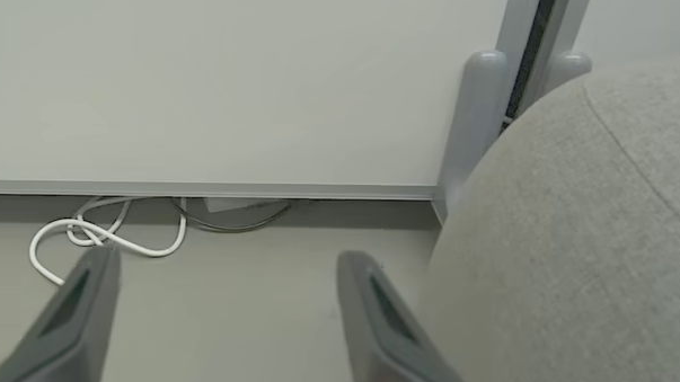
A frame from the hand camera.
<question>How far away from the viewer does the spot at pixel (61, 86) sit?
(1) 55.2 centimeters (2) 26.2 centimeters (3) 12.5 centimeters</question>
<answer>(1)</answer>
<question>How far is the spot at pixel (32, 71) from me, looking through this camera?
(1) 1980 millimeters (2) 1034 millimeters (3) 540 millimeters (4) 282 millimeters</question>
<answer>(3)</answer>
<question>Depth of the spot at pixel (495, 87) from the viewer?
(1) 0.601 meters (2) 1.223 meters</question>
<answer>(1)</answer>
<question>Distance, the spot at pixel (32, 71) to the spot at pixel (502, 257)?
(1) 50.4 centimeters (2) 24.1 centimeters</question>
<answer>(1)</answer>
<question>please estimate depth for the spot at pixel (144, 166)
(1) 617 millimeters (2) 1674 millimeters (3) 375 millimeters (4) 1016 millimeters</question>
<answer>(1)</answer>
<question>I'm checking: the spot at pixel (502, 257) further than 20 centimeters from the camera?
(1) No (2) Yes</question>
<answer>(2)</answer>
